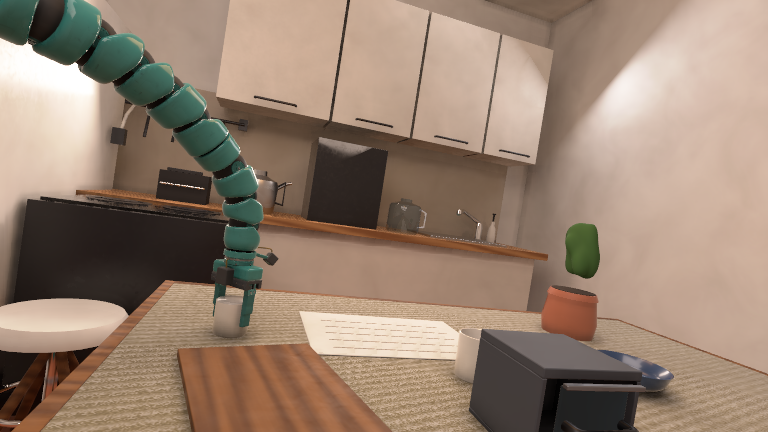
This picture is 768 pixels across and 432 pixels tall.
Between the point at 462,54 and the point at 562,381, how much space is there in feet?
9.16

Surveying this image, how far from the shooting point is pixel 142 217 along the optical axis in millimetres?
1792

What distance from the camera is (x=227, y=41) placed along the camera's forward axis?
261.4cm

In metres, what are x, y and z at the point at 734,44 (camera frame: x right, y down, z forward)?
(1.952, -0.955, 2.291)

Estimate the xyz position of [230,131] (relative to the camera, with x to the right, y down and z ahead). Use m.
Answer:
(-1.123, -0.618, 3.011)

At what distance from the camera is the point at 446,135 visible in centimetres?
309.3

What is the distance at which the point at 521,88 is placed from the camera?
3253mm

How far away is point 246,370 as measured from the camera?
0.73 metres

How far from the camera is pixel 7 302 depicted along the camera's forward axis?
169.3 cm

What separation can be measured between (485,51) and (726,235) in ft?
6.44

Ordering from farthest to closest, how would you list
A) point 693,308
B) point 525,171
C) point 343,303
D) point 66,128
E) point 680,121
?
point 525,171, point 680,121, point 693,308, point 66,128, point 343,303

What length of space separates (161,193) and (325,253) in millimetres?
1053

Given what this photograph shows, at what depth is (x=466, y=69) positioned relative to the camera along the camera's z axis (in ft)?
10.19

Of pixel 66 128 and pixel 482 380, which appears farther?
pixel 66 128

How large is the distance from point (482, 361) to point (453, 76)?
2719 mm

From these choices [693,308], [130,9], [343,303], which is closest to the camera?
[343,303]

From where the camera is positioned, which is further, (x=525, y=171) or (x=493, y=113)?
(x=525, y=171)

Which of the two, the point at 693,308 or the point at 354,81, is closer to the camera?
the point at 693,308

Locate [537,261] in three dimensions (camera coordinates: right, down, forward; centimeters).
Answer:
(134.1, 39.8, 359.5)

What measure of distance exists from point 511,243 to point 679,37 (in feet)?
6.62

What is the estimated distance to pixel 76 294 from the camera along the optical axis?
1738 mm

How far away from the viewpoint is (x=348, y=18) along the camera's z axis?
2826 mm

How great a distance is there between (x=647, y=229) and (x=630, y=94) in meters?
0.99
